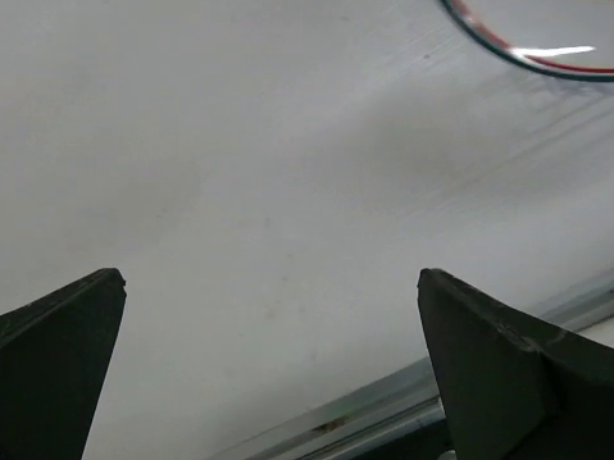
the surface at <460, 359> vs the surface at <386, 347> farther ... the surface at <386, 347>
farther of the surface at <499, 281> and the surface at <24, 355> ... the surface at <499, 281>
range to the surface at <8, 435> ... 8.7 cm
lens-to-surface at <371, 317> distance ... 41.5 cm
range to the surface at <109, 58> ... 42.1 cm
range the surface at <386, 347> to the surface at <460, 359> ... 31.2 cm
